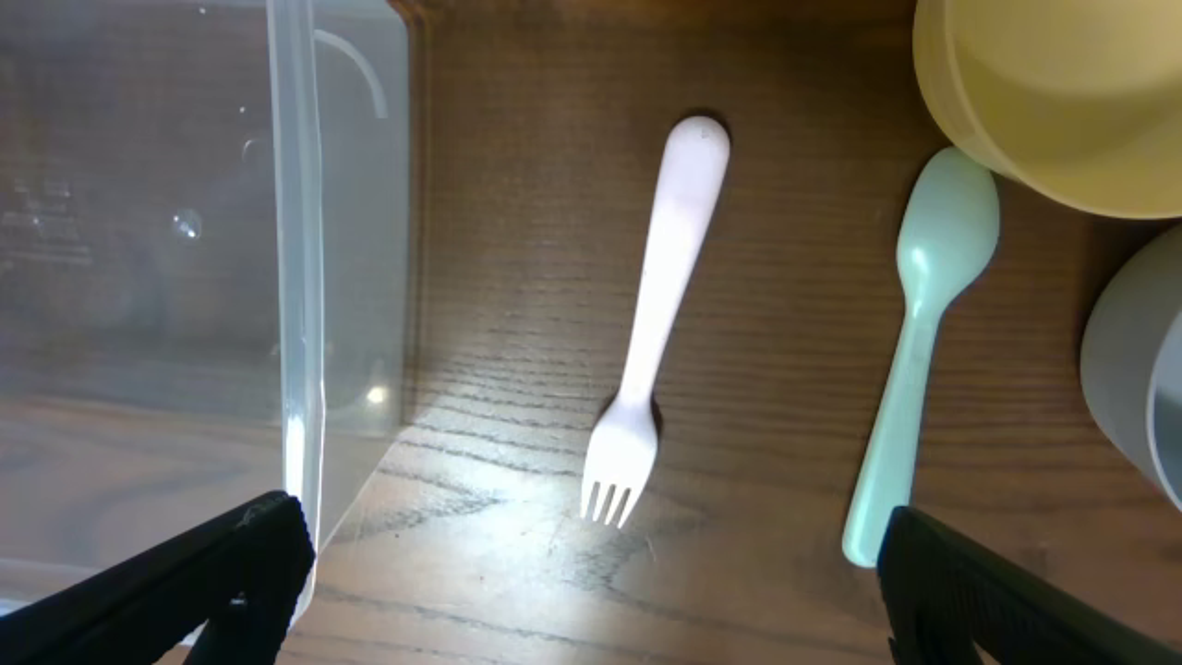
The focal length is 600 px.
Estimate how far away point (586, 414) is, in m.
0.233
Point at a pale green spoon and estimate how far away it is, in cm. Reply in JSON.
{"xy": [950, 218], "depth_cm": 20.1}
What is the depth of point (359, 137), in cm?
21.3
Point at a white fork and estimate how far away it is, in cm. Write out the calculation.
Pixel: (621, 451)
Edges: (603, 523), (705, 118)
Size in pixels = √((705 − 603)² + (523 − 118)²) = 418 px
Real size ≈ 15.8 cm
Distance = focal length × real size / size in pixels = 600 × 15.8 / 418 = 22.7 cm
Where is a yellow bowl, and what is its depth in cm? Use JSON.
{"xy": [1048, 74], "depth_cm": 19.5}
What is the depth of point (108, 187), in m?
0.224
